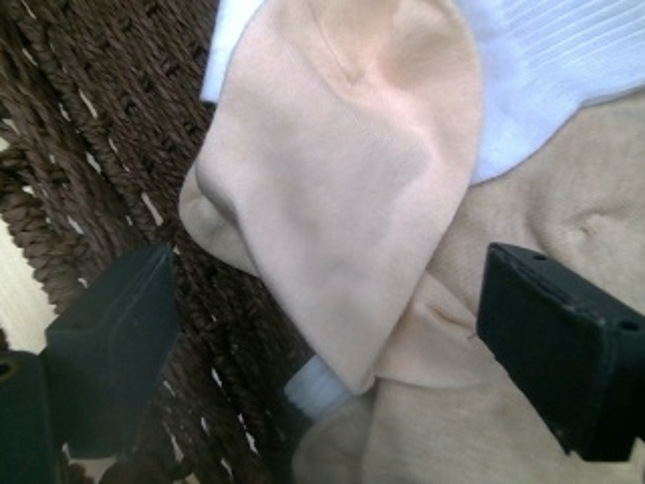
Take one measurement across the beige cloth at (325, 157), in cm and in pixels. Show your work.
True size ≈ 7.6 cm
Endpoints: (221, 106), (450, 219)
Size in pixels = √((450 − 221)² + (219 − 106)²) = 255 px
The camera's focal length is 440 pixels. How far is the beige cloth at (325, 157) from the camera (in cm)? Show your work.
Distance = focal length × true size / size in pixels = 440 × 7.6 / 255 = 13.1 cm
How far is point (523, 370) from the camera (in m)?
0.082
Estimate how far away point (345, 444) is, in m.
0.146
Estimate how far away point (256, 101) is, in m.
0.127
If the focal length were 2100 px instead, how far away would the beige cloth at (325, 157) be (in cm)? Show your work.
Distance = focal length × true size / size in pixels = 2100 × 7.6 / 255 = 62.6 cm
